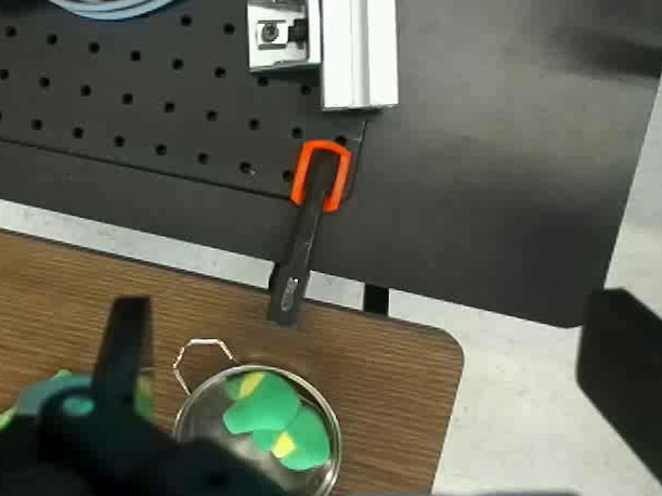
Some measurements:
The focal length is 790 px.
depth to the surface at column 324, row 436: 46.2 centimetres
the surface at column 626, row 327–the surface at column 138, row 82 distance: 37.2 centimetres
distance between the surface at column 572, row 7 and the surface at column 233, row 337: 27.5 centimetres
